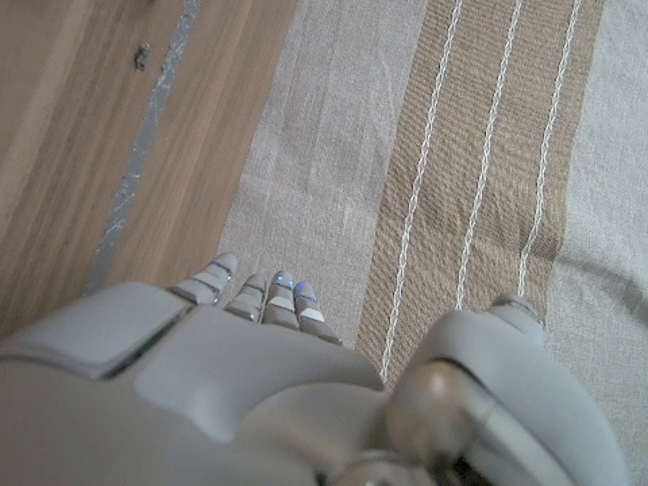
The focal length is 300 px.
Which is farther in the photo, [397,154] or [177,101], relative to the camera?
[397,154]

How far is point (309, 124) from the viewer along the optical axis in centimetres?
50.8

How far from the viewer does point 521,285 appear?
51.0 centimetres

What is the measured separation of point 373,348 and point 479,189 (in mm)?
308

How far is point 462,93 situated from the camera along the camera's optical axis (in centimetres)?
52.9

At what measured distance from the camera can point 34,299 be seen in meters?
0.168

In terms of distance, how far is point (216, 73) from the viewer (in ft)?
1.011

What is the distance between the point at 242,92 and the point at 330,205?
19.8 centimetres

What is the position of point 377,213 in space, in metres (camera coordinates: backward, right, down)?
(-0.504, 0.090, -0.045)

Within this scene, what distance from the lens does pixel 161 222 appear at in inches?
11.11

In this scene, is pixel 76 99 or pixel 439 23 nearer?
pixel 76 99

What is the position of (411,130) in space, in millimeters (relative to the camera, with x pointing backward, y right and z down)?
(-515, 149, -177)

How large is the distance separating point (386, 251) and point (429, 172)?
0.146m

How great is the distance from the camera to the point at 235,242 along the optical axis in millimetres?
481

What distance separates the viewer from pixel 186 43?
24.4 centimetres

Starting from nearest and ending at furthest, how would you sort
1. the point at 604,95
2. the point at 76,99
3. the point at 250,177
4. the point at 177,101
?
1. the point at 76,99
2. the point at 177,101
3. the point at 250,177
4. the point at 604,95

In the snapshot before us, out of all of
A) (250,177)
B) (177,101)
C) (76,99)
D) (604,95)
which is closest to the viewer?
(76,99)

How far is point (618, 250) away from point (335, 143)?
524mm

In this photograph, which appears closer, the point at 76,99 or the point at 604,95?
the point at 76,99

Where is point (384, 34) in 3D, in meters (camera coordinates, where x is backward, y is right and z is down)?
(-0.531, 0.105, -0.335)

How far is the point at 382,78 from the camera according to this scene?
52.3cm

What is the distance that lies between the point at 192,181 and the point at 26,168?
0.594 feet

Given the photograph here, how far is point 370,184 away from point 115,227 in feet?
1.231
